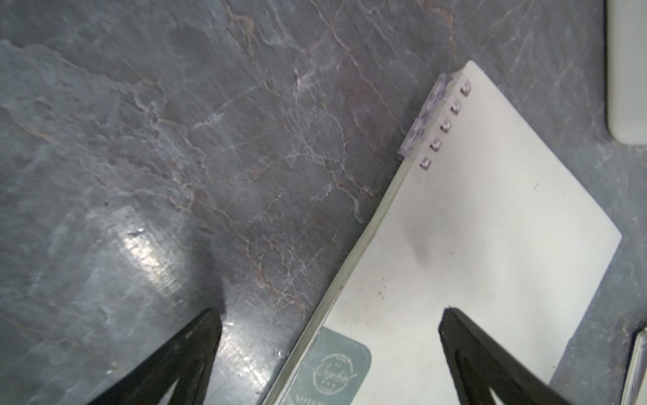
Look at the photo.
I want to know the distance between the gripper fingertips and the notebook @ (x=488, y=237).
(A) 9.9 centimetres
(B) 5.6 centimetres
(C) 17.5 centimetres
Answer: (A)
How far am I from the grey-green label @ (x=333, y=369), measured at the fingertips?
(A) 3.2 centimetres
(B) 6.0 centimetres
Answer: (A)
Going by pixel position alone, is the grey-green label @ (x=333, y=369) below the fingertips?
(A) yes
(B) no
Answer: (A)
